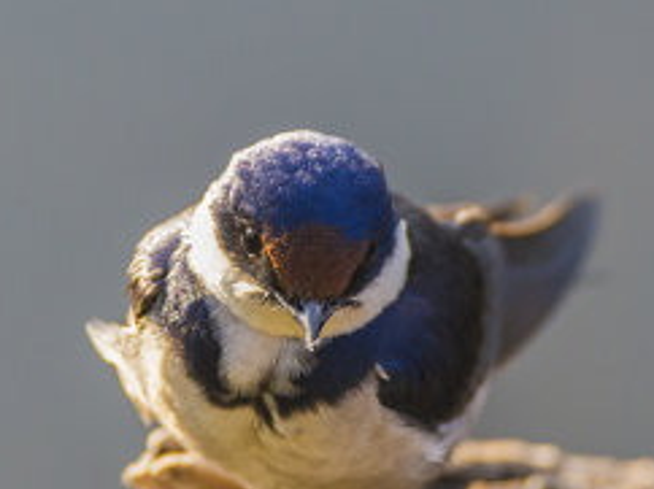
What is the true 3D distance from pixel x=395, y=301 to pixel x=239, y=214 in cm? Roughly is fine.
Approx. 2 cm.
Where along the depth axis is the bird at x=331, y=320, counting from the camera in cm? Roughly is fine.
Approx. 24 cm.
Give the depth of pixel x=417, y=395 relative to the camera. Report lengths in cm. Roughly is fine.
Approx. 24 cm.
